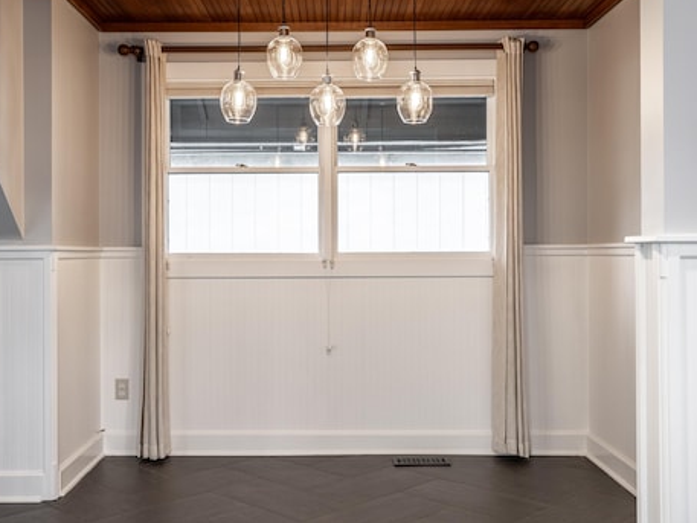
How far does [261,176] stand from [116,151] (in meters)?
0.92

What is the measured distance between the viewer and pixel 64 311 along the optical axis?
12.5 ft

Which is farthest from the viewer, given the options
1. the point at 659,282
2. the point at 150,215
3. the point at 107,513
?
the point at 150,215

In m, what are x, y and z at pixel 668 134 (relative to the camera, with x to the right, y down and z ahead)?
(0.99, -0.39, 2.29)

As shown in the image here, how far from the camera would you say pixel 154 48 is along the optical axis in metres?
4.34

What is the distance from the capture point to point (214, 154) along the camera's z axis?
460 centimetres

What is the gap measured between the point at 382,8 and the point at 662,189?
2.51 metres

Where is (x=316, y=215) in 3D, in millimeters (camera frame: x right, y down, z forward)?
(-204, -290, 4607)

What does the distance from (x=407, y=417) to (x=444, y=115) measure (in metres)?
1.91

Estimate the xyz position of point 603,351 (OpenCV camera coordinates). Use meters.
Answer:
(1.48, 0.52, 4.30)

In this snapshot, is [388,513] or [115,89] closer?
[388,513]

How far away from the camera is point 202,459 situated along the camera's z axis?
4362 mm

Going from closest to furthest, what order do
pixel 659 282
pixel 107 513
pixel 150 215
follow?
1. pixel 659 282
2. pixel 107 513
3. pixel 150 215

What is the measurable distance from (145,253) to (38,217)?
2.58 feet

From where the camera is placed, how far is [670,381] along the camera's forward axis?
229 cm

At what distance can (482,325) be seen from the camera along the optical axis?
454cm

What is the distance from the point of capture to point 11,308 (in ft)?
11.9

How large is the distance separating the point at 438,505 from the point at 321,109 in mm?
1996

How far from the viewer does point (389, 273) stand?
4.53 meters

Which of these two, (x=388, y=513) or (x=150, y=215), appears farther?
(x=150, y=215)

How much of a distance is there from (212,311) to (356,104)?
5.24 ft

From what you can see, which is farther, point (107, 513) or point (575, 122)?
point (575, 122)

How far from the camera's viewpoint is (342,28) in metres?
4.51
